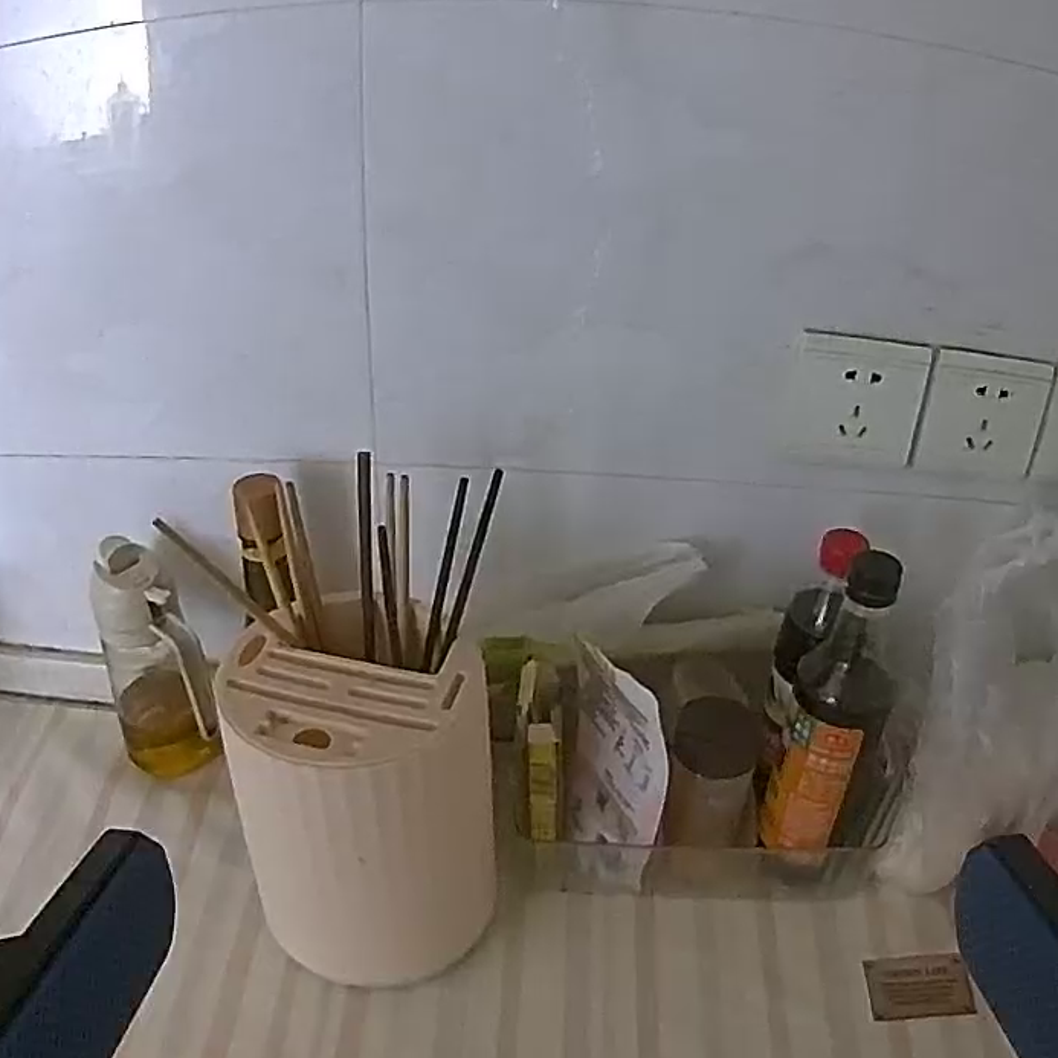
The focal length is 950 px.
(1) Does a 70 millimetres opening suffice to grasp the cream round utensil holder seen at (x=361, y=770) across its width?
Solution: no
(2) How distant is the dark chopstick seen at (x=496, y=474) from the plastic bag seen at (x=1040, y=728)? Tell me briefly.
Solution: That's roughly 383 millimetres.
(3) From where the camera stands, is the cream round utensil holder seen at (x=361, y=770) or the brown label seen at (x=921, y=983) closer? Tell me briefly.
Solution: It's the cream round utensil holder.
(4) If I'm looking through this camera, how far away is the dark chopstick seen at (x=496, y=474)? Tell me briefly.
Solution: 608 millimetres from the camera.
